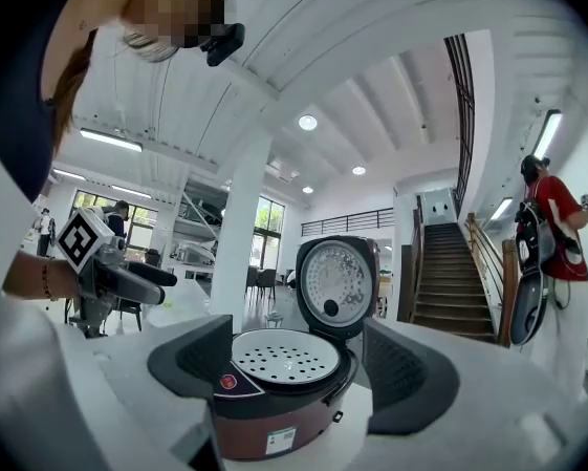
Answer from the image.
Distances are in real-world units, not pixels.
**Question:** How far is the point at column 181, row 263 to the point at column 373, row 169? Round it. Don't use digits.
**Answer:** six hundred ninety-nine centimetres

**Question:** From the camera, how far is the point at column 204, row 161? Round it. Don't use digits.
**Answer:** two hundred sixty centimetres

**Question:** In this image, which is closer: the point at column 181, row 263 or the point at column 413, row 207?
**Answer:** the point at column 181, row 263

